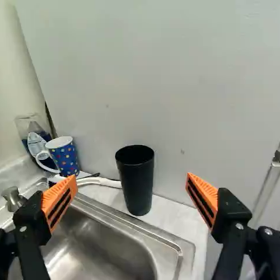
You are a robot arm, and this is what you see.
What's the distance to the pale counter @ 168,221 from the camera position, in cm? I'd estimate 34.8 centimetres.
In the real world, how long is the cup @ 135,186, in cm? Around 18.7 centimetres long.
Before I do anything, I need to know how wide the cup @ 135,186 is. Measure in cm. 7.6 centimetres, roughly.
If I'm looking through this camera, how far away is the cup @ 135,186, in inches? About 12.5 inches from the camera.
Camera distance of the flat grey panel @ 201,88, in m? The flat grey panel @ 201,88 sits about 0.255 metres away.
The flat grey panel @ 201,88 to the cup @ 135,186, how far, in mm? Best guess: 240 millimetres.
